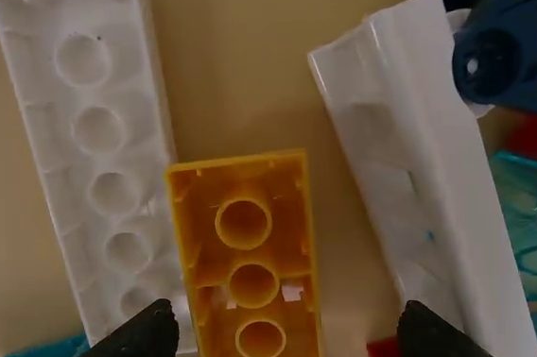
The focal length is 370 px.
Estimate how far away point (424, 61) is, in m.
0.07
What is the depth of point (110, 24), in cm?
8.5
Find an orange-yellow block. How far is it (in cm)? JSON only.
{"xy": [242, 208], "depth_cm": 9.2}
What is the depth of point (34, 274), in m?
0.11
